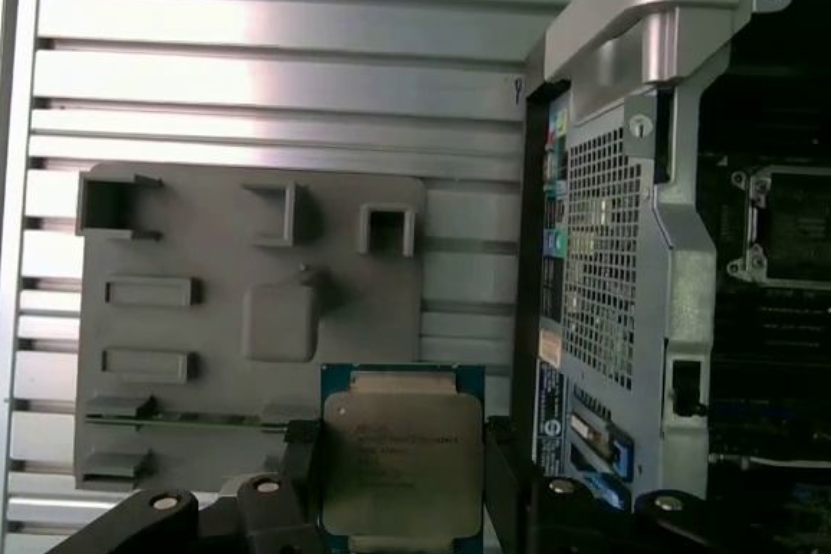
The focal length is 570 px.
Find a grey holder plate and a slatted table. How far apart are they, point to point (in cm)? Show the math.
Grey holder plate: pixel (197, 314), depth ~ 36.4 cm
Slatted table: pixel (271, 41), depth ~ 37.6 cm
Gap across the image ~ 18.4 cm
Depth gap = 37.6 - 36.4 = 1.2 cm
Straight-line distance = sqrt(gap across the image**2 + depth gap**2) = sqrt(18.4**2 + 1.2**2) = 18.4 cm
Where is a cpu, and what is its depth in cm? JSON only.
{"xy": [401, 461], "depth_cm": 15.0}
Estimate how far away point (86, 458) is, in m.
0.359
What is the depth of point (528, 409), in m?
0.352
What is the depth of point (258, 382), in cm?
36.3
